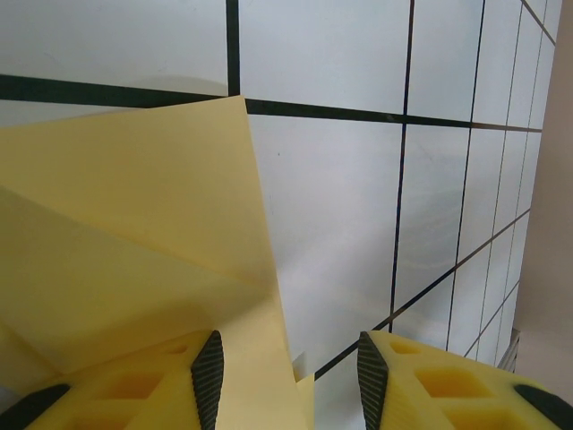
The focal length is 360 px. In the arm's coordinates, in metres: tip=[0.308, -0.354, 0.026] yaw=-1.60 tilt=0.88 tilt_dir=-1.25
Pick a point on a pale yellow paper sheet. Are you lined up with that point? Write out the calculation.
Pale yellow paper sheet: at (136, 246)
Going straight down, the gripper lands at: (245, 324)
Gap right in the image: about -0.030 m
Gap up in the image: about 0.030 m
Image right, in the arm's axes = (cos(yaw), sin(yaw)) = (cos(-1.60), sin(-1.60)) = (-0.029, -1.000)
Image up, in the arm's axes = (-sin(yaw), cos(yaw)) = (1.000, -0.029)
Move = gap right * image right + gap up * image up = -0.030 * (-0.029, -1.000) + 0.030 * (1.000, -0.029) = (0.031, 0.029) m
Target = tip + move = (0.308, -0.354) + (0.031, 0.029) = (0.339, -0.325) m
Distance to move = sqrt(0.031^2 + 0.029^2) = 0.042 m
Lined up (within 0.02 m)? 0.042 >= 0.02, so no
